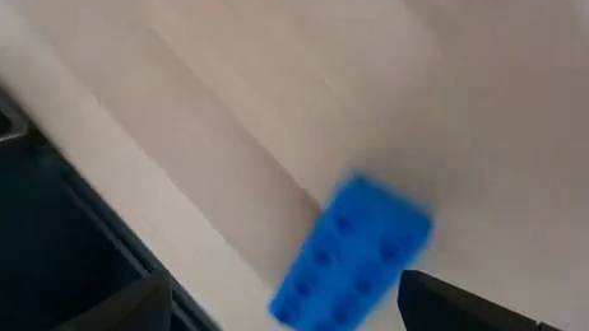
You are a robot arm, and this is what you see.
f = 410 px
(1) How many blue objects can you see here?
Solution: There is one blue object.
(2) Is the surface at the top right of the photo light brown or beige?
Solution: Yes, it is.
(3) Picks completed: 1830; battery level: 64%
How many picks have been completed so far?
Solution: 1830 picks
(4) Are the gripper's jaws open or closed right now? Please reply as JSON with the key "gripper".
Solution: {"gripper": "open"}
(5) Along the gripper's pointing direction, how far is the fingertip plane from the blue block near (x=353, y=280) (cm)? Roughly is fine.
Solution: 3
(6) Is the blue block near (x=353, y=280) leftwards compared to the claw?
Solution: No.
